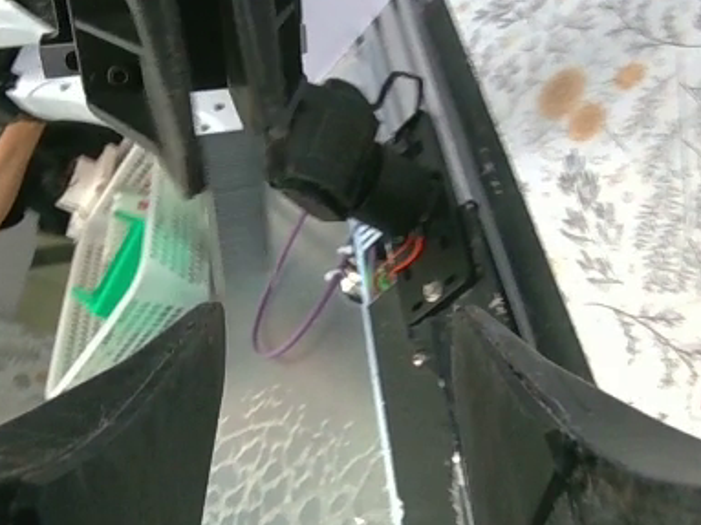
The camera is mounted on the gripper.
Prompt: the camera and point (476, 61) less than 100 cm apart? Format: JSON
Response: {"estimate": true}

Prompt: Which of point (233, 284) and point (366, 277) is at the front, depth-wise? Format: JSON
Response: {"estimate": "point (366, 277)"}

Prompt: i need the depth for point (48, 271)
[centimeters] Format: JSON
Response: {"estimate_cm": 230.6}

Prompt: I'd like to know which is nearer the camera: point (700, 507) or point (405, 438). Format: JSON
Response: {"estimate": "point (700, 507)"}

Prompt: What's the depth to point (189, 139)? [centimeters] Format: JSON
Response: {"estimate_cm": 14.6}

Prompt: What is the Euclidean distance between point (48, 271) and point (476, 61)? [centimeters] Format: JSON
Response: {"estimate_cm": 203.3}

